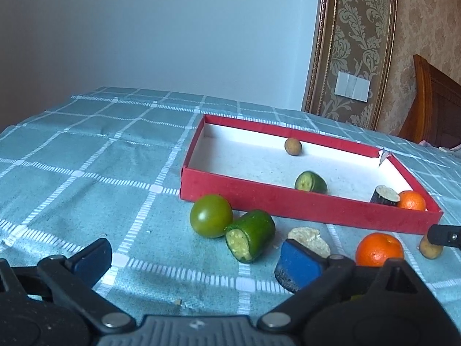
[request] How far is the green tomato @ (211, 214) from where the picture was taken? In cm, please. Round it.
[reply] 20 centimeters
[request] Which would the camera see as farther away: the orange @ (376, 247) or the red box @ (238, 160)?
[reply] the red box
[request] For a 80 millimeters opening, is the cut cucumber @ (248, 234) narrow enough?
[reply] yes
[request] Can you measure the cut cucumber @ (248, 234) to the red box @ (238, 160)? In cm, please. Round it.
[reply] 17 centimeters
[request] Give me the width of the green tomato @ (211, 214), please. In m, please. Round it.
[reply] 0.03 meters
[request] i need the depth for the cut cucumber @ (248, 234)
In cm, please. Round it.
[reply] 18 centimeters
